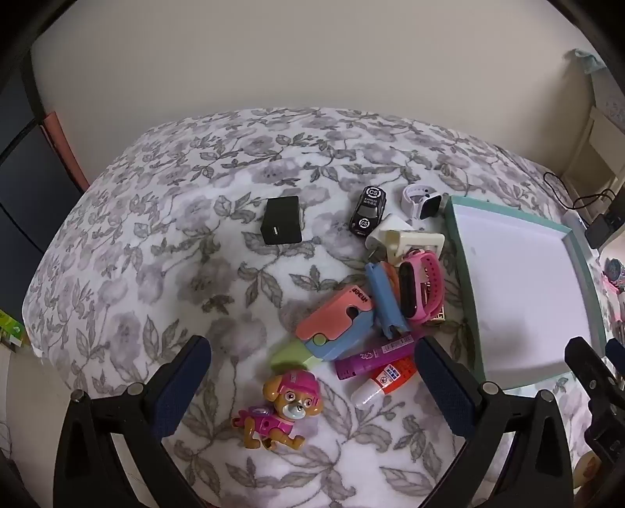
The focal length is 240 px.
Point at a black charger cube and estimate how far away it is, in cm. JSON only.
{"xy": [281, 226], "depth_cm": 24.7}
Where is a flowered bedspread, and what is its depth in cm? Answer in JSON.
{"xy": [161, 256], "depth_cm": 26.9}
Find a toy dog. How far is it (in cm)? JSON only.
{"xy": [293, 392], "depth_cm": 15.9}
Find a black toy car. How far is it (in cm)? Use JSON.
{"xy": [372, 201], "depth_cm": 26.0}
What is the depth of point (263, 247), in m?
0.266
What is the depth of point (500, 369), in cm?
17.2
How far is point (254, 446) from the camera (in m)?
0.141
